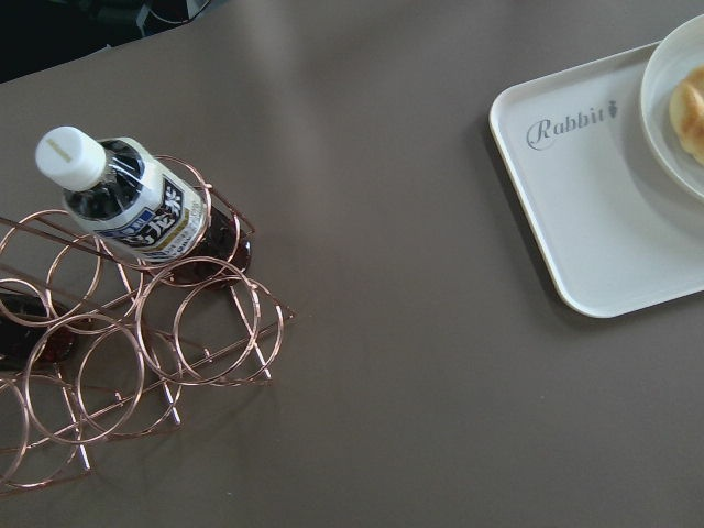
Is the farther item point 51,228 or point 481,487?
point 51,228

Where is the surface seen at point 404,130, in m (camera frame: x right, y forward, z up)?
(0.048, 0.480, 0.128)

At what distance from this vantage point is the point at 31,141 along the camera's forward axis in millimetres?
529

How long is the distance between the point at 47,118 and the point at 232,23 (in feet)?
0.71

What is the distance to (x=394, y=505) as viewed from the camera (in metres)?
0.40

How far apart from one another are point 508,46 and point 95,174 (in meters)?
0.39

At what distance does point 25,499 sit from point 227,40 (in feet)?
1.54

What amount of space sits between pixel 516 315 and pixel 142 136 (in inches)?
15.61

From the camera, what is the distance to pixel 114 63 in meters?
0.54

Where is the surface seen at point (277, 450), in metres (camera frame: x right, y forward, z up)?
(-0.062, 0.423, -0.152)

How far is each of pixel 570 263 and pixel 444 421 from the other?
168mm

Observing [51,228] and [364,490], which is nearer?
[364,490]

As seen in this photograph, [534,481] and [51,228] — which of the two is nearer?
[534,481]

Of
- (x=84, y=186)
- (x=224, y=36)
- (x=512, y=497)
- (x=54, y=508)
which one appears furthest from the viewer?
(x=224, y=36)

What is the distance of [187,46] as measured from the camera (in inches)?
20.97

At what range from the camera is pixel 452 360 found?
0.42 m

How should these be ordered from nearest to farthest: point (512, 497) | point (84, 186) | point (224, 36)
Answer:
point (84, 186) < point (512, 497) < point (224, 36)

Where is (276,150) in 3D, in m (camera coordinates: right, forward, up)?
(-0.073, 0.491, 0.112)

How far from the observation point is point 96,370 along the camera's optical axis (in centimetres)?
45.9

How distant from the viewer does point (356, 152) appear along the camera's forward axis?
1.575 feet

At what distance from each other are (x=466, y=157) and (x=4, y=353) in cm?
41.6

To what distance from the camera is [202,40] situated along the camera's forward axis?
53.2 centimetres

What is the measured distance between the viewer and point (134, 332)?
1.491 feet
